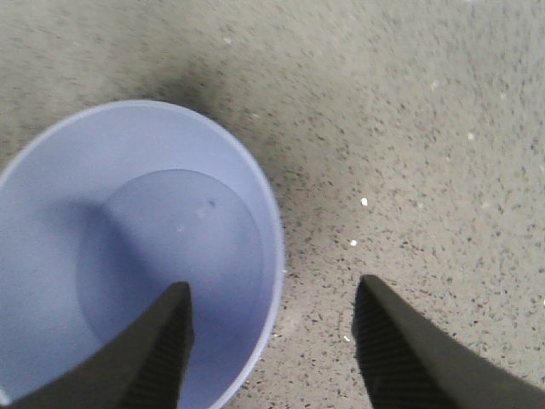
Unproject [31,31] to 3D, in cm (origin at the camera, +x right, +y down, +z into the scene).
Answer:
(-18.0, -12.1, 31.0)

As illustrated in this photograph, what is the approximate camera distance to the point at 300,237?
9.55 inches

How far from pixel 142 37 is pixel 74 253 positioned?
0.153 metres

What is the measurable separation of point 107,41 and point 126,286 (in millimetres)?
173

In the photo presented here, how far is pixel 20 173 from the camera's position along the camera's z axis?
0.208m

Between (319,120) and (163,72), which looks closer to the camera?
(319,120)

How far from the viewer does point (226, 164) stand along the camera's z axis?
0.213 meters

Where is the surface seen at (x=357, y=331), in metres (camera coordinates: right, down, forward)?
(0.022, 0.037, 0.114)

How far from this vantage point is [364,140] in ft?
0.812

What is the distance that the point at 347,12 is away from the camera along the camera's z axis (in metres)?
0.268

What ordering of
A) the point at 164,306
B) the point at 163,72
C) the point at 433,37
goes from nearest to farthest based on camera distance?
1. the point at 164,306
2. the point at 433,37
3. the point at 163,72

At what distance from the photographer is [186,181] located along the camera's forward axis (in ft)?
0.801

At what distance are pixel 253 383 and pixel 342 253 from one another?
8.7 centimetres

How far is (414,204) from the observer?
0.770ft

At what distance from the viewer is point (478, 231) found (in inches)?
8.91

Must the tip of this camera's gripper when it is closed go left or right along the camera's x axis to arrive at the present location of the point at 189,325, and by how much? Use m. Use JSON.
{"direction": "left", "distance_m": 0.023}

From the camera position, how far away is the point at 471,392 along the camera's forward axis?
0.209ft

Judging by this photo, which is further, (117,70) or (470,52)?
(117,70)

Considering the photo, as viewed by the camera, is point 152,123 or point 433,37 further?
point 433,37

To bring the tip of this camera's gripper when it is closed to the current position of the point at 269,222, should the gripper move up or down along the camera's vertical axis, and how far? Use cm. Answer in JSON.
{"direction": "up", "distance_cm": 2.0}

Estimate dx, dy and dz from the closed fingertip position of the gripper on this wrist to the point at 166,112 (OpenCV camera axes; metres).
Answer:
(-0.052, -0.071, 0.080)

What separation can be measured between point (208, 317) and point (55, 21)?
0.800 feet

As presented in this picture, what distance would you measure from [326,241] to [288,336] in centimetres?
5.7

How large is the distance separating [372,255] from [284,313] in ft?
0.195

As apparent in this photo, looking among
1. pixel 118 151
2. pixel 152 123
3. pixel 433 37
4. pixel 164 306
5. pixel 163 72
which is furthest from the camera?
pixel 163 72

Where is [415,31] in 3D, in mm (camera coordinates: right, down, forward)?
(85, -101, 257)

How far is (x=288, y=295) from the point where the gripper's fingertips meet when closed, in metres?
0.123
